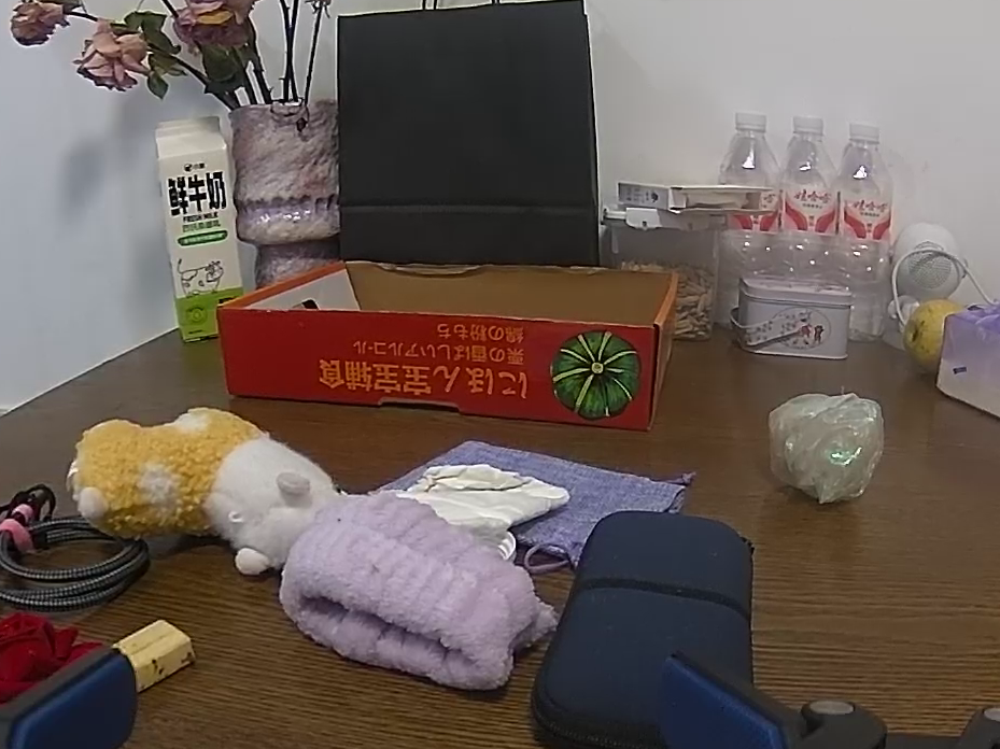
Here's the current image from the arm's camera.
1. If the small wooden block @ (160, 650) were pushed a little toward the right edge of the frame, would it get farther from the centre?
No.
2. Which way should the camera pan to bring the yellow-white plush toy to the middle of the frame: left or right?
Left.
